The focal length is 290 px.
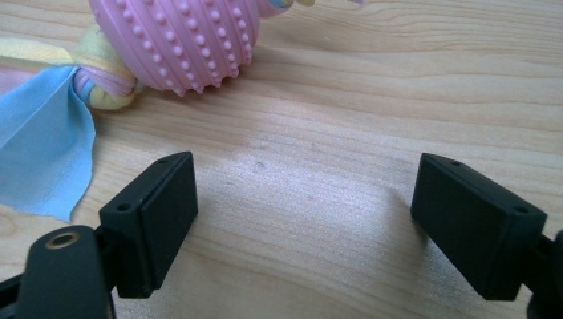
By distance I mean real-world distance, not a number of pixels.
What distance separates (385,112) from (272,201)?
0.061 meters

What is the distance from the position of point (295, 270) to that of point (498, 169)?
0.281 feet

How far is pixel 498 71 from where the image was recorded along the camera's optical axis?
0.132 meters

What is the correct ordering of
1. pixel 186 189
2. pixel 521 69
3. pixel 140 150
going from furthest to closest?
1. pixel 521 69
2. pixel 140 150
3. pixel 186 189

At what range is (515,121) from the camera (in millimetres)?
119

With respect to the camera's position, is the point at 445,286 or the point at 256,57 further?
the point at 256,57

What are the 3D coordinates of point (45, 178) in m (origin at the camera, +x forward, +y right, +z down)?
(0.099, -0.082, 0.007)

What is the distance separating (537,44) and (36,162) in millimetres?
220

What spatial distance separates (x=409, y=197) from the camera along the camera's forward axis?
10.4 centimetres

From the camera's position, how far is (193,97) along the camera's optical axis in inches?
4.91

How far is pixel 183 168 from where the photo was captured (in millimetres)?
77

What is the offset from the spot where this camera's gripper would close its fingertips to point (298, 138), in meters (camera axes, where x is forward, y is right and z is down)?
(0.003, -0.002, -0.015)

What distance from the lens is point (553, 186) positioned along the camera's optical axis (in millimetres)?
106

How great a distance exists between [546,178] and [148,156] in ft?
0.495

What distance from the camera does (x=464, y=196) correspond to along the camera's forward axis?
0.221 feet

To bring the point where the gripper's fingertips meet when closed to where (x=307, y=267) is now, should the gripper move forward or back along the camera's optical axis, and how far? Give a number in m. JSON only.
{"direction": "back", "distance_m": 0.019}

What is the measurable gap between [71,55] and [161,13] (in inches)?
1.65

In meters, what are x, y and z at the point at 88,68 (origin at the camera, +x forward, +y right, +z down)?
(0.098, -0.066, -0.031)

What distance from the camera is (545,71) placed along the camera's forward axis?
132 millimetres

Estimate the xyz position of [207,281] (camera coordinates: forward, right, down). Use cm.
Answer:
(9.1, -2.3, 3.9)

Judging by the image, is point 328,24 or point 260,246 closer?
point 260,246

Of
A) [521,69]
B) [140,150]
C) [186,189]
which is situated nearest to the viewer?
[186,189]

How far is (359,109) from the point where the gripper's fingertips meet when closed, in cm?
3.8

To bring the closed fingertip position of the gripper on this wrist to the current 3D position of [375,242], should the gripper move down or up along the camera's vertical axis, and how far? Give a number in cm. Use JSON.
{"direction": "down", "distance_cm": 2.1}

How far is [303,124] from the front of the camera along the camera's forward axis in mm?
119

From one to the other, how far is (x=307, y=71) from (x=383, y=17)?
0.183ft

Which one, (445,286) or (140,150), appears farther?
(140,150)
